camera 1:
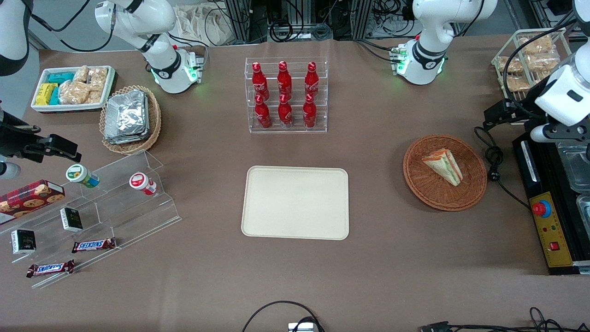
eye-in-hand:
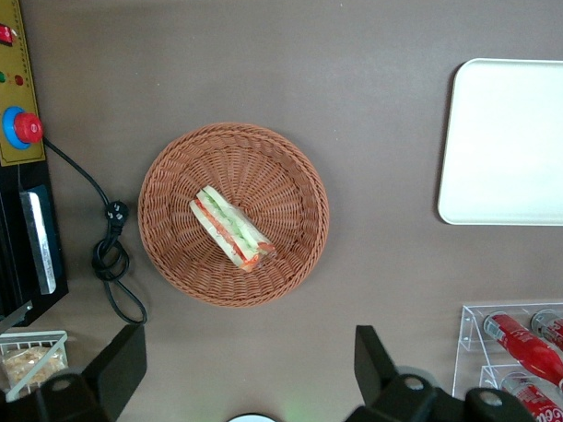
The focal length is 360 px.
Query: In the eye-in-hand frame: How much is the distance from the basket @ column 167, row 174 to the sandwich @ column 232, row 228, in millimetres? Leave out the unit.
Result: 139
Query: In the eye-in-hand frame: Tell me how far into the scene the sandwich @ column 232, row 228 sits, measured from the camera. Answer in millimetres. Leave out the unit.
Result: 509
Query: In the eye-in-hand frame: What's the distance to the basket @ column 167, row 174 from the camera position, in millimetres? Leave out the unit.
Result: 547
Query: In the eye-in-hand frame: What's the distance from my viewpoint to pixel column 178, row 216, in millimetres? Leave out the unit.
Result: 585
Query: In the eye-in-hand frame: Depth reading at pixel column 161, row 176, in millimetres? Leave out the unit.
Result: 540
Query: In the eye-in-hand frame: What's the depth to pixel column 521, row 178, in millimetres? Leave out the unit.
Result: 600
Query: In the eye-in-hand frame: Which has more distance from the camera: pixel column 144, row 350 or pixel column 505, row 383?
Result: pixel column 505, row 383
